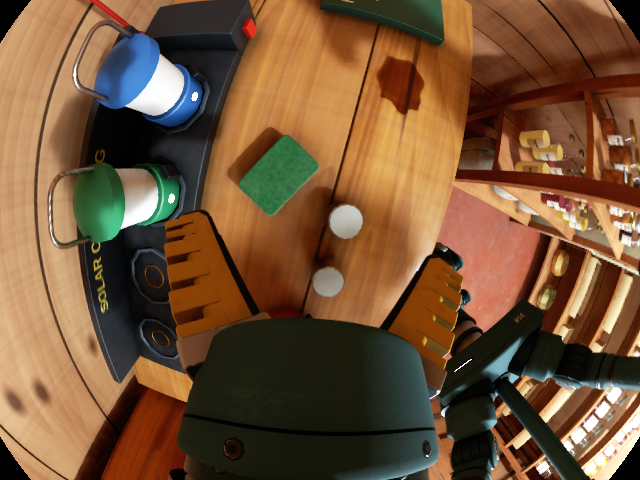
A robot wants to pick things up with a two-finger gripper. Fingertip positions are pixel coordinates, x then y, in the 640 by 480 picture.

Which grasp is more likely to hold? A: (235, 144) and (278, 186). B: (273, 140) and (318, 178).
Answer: B

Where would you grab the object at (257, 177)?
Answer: [[257, 154], [301, 197]]

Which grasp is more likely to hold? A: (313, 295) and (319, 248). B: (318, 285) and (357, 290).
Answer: A

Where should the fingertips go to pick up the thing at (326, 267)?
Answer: [[304, 279], [347, 267]]

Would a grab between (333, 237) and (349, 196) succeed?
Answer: Yes

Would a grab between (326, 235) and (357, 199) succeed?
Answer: Yes

